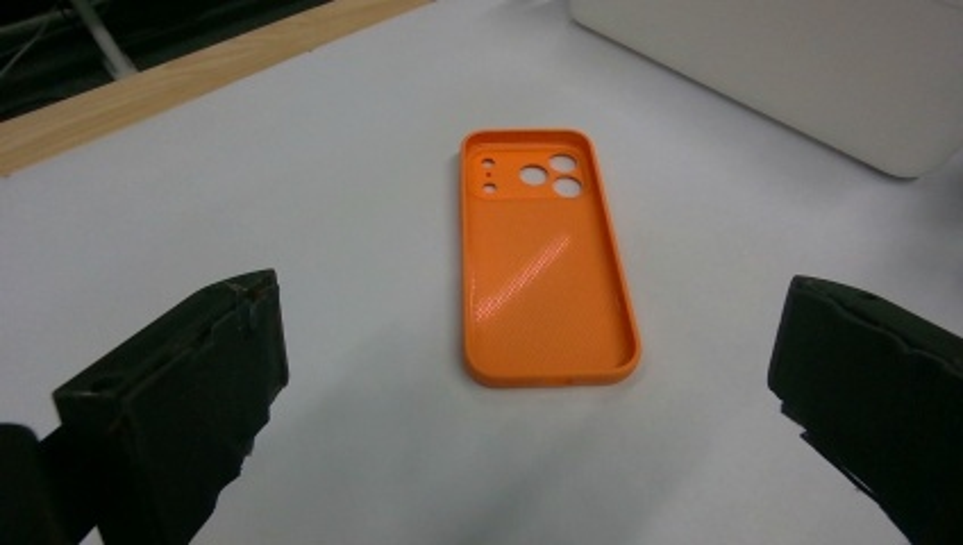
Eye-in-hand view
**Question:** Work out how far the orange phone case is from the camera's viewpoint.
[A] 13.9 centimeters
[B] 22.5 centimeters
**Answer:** B

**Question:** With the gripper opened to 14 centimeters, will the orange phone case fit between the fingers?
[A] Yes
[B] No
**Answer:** A

